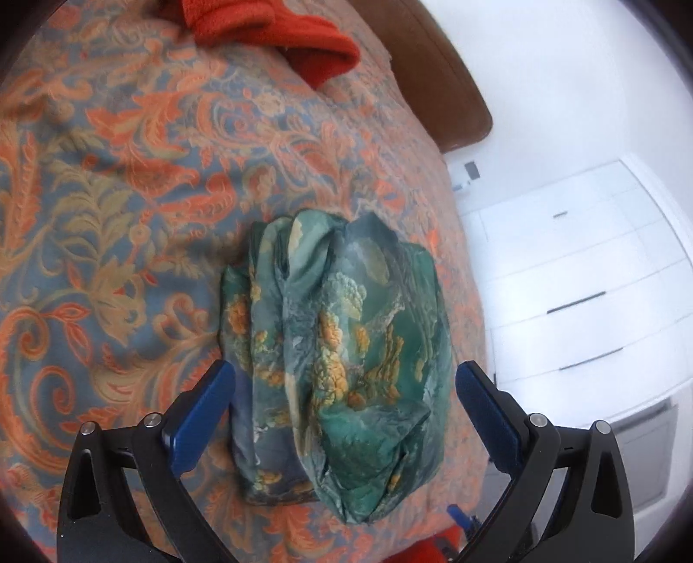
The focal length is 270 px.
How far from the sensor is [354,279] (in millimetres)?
154

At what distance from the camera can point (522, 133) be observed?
4.834ft

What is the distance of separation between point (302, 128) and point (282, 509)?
40.9 centimetres

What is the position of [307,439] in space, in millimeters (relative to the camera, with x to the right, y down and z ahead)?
(-22, 93, 141)

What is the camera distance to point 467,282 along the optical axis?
84.8 centimetres

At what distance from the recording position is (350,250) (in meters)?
0.161

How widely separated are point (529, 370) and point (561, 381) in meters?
0.243

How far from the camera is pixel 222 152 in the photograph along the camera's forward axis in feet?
0.643

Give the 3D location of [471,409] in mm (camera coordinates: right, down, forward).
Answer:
(49, 47, 86)

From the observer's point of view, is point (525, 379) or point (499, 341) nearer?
point (525, 379)

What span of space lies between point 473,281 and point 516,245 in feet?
4.139

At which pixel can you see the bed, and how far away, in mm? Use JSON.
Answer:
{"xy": [129, 195], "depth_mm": 128}

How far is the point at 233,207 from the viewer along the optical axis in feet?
0.646

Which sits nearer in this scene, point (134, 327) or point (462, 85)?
point (134, 327)

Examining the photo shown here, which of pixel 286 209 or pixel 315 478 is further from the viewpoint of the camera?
pixel 286 209

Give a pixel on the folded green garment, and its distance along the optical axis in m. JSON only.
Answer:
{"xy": [342, 334], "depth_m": 0.143}

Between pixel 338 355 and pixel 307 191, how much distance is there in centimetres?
20.2

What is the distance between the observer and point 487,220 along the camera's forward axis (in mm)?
2120

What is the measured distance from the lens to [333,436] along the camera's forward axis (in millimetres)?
121
